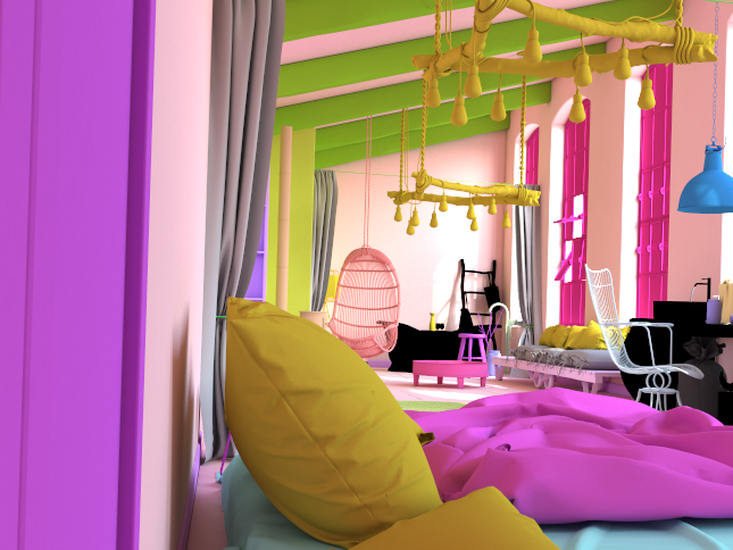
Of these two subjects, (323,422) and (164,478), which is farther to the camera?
(323,422)

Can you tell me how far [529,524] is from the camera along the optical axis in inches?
87.0

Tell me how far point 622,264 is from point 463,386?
226 centimetres

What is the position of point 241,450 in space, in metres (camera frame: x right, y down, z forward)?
(-0.31, 0.44, 2.53)

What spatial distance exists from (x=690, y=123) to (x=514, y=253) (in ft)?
20.0

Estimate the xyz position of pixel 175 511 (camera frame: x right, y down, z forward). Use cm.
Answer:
(-51, 63, 266)

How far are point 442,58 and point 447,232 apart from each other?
380 inches

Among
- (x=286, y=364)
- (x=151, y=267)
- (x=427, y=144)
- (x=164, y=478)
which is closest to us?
(x=151, y=267)

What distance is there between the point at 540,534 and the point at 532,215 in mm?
12385

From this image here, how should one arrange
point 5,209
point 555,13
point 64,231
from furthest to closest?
point 555,13
point 64,231
point 5,209

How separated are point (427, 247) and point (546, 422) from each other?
12.5 meters

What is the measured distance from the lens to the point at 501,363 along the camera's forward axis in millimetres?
12942

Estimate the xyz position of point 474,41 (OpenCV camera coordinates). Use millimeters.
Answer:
(593, -1278, 5551)

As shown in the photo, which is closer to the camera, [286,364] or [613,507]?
[286,364]

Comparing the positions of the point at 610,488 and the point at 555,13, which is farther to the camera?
the point at 555,13

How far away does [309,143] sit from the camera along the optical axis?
12.4m

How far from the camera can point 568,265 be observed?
13.5 meters

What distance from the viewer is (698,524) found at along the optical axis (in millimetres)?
2746

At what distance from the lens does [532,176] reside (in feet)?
50.6

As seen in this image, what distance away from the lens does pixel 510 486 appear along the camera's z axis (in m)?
2.56

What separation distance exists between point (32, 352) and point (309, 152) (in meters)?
12.0

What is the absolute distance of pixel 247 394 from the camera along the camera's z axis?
2323 millimetres

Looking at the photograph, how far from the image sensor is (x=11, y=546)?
51cm
